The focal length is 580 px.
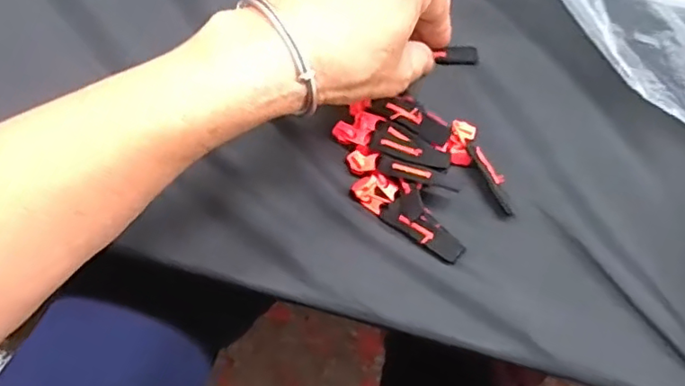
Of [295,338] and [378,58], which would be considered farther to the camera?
[295,338]

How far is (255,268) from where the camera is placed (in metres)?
0.314

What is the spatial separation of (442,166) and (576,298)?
0.349ft

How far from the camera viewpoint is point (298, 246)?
1.045 ft

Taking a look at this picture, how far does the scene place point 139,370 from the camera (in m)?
0.401

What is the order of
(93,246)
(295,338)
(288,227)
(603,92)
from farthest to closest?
(295,338)
(603,92)
(288,227)
(93,246)

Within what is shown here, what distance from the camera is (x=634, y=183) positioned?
1.142 feet

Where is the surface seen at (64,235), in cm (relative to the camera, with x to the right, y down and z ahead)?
(-11.2, 1.7, 23.0)

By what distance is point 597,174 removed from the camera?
35.2 centimetres

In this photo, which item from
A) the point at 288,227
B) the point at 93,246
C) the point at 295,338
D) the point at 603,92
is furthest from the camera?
the point at 295,338

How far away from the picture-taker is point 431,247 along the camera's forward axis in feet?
1.055

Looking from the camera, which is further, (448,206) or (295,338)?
(295,338)

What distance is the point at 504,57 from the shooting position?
14.13 inches

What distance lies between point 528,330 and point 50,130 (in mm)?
263

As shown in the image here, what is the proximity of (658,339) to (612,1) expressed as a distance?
18.9 centimetres

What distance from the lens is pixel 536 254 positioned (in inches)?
13.17

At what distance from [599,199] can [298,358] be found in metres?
0.791

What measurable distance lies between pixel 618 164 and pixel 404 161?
13.1 centimetres

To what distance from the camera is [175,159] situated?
245 mm

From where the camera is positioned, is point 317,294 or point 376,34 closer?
point 376,34

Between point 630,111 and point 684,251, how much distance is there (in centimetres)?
8.6

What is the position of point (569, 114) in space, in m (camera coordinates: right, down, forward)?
(0.135, -0.047, 0.355)

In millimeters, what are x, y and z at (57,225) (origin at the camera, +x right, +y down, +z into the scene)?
(-114, 13, 226)
